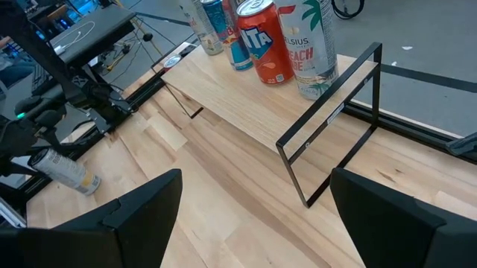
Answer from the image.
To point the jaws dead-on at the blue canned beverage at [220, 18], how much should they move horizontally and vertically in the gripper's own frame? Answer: 1.4 inches left; 3.7 inches up
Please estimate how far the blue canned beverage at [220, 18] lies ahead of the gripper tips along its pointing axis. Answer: 12.8 inches
